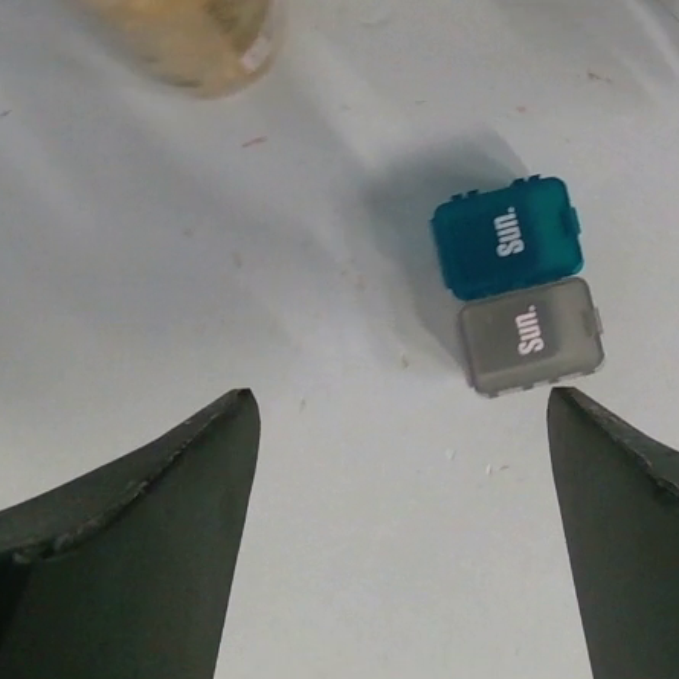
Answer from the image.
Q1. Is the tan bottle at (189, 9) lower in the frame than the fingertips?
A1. no

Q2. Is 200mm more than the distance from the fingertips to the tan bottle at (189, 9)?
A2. yes

